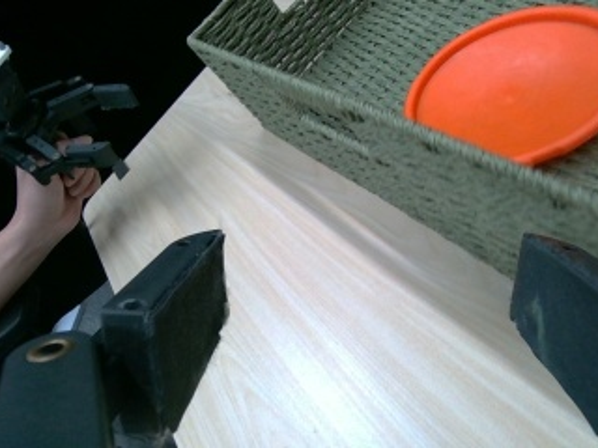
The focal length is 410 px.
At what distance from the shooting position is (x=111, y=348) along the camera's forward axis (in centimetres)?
6.8

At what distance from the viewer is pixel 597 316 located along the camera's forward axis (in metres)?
0.067

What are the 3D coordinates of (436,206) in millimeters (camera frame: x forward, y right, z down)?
(229, 79, -10)

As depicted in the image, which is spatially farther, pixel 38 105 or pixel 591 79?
pixel 38 105

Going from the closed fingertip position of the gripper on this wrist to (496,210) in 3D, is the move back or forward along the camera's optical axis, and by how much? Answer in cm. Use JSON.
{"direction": "forward", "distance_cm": 5.9}

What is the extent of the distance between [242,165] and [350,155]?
0.192m

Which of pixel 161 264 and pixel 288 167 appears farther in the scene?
pixel 288 167

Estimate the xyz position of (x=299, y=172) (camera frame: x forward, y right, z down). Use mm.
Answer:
(386, 1, -49)

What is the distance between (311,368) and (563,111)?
0.781 feet

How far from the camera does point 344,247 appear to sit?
1.031 feet

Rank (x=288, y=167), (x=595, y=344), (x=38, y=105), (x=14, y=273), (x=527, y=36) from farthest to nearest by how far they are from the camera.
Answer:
(x=14, y=273), (x=38, y=105), (x=288, y=167), (x=527, y=36), (x=595, y=344)

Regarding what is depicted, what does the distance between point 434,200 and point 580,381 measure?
159mm

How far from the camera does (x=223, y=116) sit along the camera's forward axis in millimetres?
522

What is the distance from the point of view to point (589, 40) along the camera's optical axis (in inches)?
10.06

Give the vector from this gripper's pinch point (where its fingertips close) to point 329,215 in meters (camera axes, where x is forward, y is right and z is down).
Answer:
(0.227, 0.009, -0.014)

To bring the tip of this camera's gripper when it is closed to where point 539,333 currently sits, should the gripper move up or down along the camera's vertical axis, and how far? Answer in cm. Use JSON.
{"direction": "down", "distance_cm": 1.8}

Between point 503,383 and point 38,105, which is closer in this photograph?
point 503,383

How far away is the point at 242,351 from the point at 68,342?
271 mm

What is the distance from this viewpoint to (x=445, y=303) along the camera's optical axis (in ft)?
0.812

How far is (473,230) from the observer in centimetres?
21.3

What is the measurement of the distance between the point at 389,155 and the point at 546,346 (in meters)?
0.151

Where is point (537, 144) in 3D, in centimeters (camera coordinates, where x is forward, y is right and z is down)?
(24.5, 15.0, -5.0)

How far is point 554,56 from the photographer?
268 millimetres

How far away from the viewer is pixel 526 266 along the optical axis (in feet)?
0.294

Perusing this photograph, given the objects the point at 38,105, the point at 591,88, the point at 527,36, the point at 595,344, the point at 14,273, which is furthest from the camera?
the point at 14,273

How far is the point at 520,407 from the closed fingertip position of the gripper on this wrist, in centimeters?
15.8

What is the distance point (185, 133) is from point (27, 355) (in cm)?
52.7
